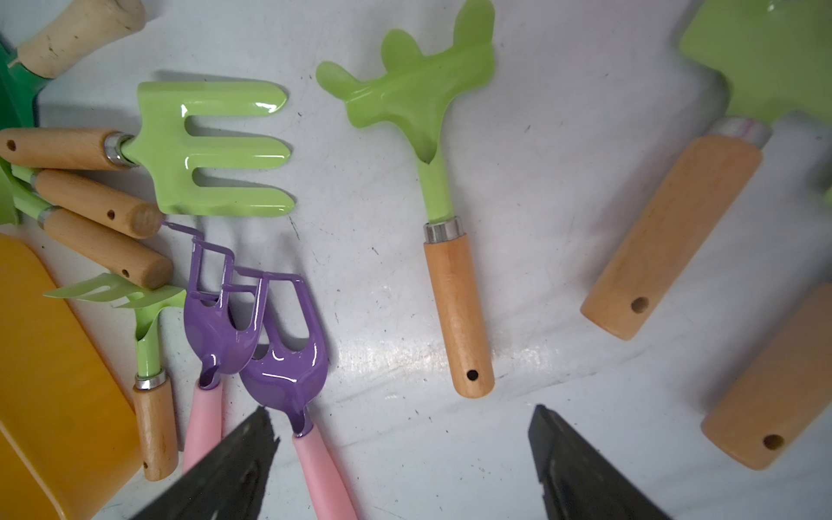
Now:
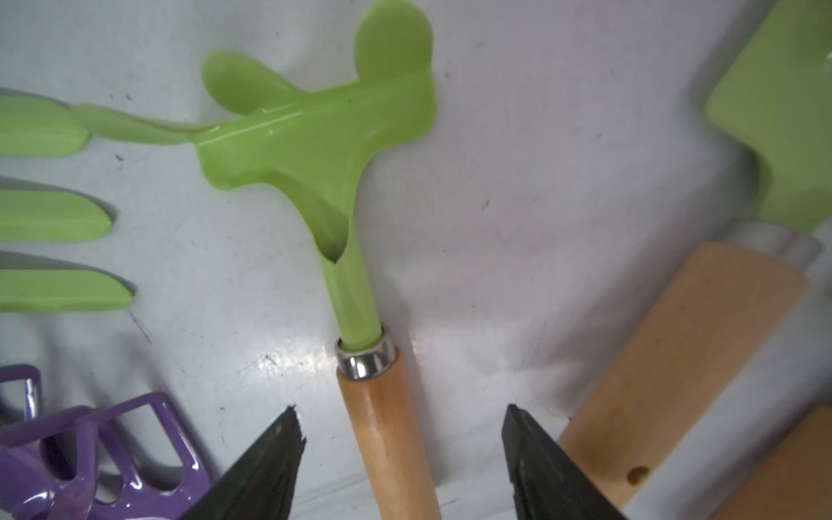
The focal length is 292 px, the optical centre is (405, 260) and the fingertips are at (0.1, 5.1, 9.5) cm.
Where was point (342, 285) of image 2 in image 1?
[431, 179]
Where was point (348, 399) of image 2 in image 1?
[429, 259]
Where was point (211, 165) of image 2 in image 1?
[354, 114]
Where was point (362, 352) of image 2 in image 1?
[442, 223]
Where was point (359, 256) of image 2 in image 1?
[442, 164]
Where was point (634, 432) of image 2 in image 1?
[636, 273]
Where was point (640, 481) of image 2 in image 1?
[642, 311]
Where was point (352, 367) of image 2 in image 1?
[434, 234]
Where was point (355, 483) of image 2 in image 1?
[427, 355]
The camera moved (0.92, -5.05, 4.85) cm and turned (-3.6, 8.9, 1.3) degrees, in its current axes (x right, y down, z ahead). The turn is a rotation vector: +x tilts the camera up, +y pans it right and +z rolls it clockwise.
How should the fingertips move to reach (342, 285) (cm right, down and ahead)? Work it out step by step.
In image 1: (431, 179)
Lens distortion: small, but non-square pixels can throw off triangulation
Estimated depth ≈ 8.7 cm
Right of the camera = (x - centre x) · depth / focal length = (342 - 405) · 8.7 / 292 = -1.9 cm
Down from the camera = (y - centre y) · depth / focal length = (285 - 260) · 8.7 / 292 = 0.7 cm
From the fingertips = (right, down, depth) - fingertips = (-1.9, 0.7, 8.7) - (0.1, 5.1, 9.5) = (-2.0, -4.4, -0.8) cm
Between the fingers? no
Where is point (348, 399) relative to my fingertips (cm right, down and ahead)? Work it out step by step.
In image 1: (429, 259)
Lens distortion: small
Without the rotation = (429, 259) rotated by (3.6, -8.9, -1.3) degrees = (383, 241)
Parallax in y = 241 - 399 = -158 px
Pixels from centre = 241 - 260 = -19 px
Depth = (focal length · move down - pixels from centre · move ahead) / parallax = (292 · (-5.05) - (-19) · 4.85) / (-158) = (-1474.6 - (-92.15)) / (-158) = -1382.45 / (-158) = 8.7 cm
Right of the camera ≈ -1.7 cm
Down from the camera ≈ 3.9 cm
From the fingertips = (right, down, depth) - fingertips = (-1.7, 3.9, 8.7) - (0.1, 5.1, 9.5) = (-1.8, -1.2, -0.8) cm
Between the fingers? maybe
